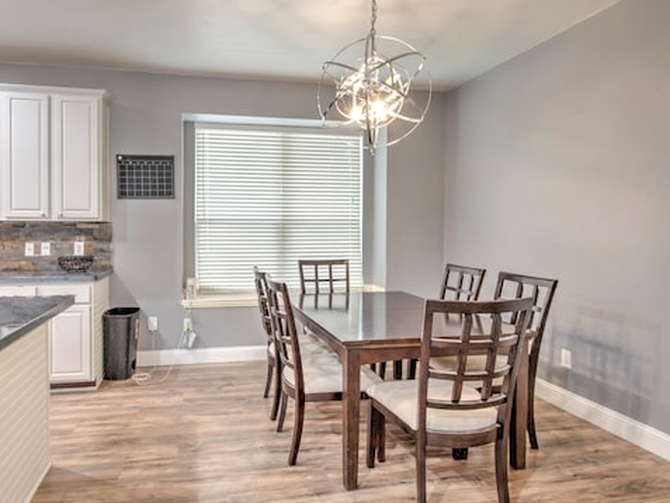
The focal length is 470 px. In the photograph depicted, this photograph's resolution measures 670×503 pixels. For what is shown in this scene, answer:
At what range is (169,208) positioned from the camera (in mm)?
4048

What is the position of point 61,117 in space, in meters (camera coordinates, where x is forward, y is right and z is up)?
(3.50, -2.10, 1.03)

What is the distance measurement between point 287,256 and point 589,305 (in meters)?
2.62

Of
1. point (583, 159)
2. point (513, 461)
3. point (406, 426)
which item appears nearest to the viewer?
point (406, 426)

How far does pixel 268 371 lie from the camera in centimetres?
329

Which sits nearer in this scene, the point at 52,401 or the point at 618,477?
the point at 618,477

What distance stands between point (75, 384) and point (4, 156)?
5.90 feet

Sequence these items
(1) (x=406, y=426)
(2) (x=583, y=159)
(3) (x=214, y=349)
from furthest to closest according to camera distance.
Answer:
(3) (x=214, y=349)
(2) (x=583, y=159)
(1) (x=406, y=426)

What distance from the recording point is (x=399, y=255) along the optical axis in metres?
4.68

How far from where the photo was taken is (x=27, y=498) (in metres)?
1.98

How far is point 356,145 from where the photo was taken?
4.83 metres

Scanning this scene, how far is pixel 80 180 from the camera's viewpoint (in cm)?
357

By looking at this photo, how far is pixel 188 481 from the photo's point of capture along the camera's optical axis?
2250 mm

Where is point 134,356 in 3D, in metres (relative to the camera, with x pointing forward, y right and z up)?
(3.81, -1.66, -0.86)

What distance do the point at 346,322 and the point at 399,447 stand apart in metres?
0.79

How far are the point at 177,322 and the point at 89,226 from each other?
111 centimetres

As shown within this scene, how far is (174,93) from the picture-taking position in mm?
4025

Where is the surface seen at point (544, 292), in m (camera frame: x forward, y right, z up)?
(3.40, 1.45, -0.29)

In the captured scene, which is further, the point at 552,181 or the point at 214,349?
the point at 214,349

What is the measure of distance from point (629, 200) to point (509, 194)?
107cm

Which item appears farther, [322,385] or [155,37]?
[155,37]

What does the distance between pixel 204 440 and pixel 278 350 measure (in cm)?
68

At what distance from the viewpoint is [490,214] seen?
4.11 m
